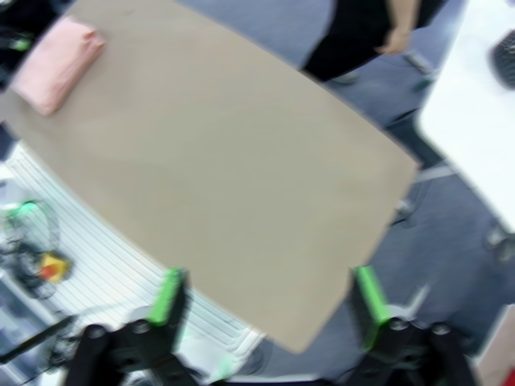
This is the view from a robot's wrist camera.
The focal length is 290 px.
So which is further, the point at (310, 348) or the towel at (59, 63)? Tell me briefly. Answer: It's the point at (310, 348).
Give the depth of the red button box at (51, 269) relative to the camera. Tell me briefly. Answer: The red button box at (51, 269) sits about 68.1 centimeters away.
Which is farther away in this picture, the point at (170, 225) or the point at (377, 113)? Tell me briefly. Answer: the point at (377, 113)
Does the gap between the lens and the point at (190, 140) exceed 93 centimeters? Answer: no
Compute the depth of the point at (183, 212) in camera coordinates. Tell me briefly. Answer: Maybe 66.1 centimeters.
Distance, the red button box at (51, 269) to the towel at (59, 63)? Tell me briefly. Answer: Looks like 59.1 centimeters.
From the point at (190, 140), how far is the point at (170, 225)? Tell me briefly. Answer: Somewhere around 20.8 centimeters.
